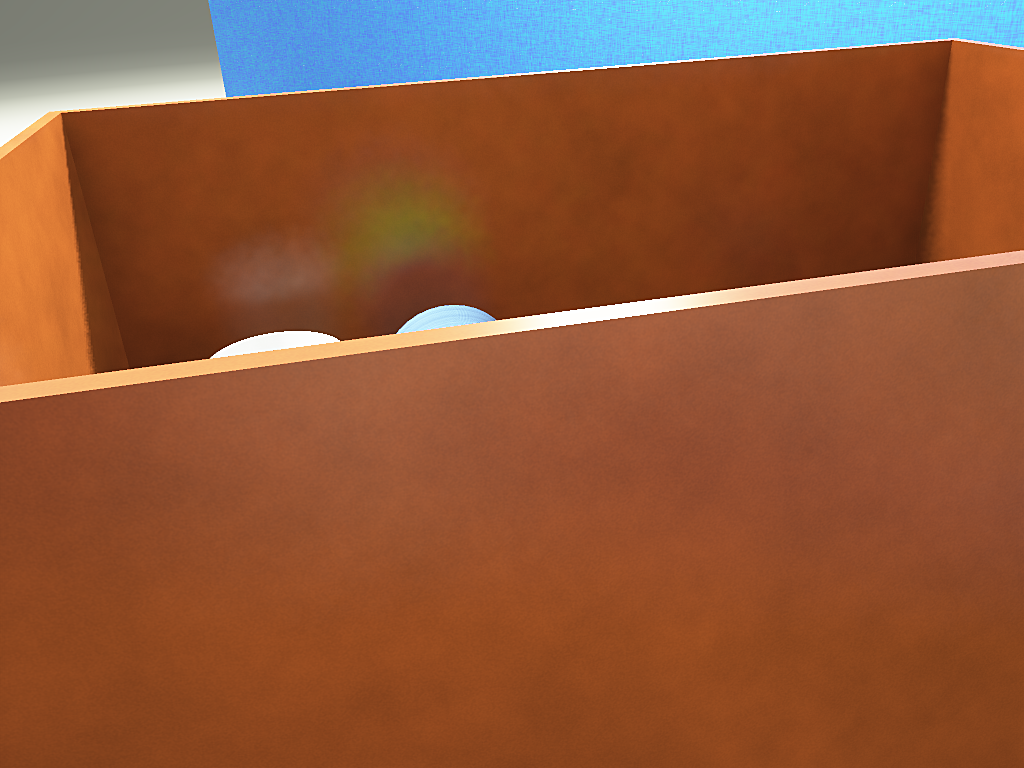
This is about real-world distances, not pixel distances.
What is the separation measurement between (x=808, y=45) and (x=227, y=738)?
345.6 centimetres

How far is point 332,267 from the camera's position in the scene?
1.925 feet

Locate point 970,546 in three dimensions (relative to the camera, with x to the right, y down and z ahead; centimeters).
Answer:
(13.9, 4.9, 26.8)

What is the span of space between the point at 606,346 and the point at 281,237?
410mm

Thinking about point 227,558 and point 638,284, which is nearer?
point 227,558

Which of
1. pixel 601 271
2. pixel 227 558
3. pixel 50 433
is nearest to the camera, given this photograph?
pixel 50 433

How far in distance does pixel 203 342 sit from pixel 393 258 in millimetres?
138

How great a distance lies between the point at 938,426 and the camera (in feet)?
0.799

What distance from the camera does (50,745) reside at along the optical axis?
0.222m

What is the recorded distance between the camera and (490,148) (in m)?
0.576

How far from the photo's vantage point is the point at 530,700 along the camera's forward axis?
9.97 inches

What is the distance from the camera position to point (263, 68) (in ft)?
16.625

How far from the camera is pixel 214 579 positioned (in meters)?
0.211

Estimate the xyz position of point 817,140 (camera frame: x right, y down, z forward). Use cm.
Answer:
(21.7, -17.3, 62.7)

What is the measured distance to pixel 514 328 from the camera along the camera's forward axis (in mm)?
203

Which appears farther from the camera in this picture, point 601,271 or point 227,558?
point 601,271

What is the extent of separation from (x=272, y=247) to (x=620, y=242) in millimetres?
238

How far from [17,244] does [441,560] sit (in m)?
0.298

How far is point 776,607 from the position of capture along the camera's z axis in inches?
10.23

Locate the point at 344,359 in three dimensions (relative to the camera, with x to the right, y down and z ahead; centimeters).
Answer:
(-3.7, -0.5, 19.5)

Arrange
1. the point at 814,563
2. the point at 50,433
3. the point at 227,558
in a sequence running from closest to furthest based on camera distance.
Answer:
the point at 50,433 → the point at 227,558 → the point at 814,563

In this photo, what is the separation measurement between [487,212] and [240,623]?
41.8cm
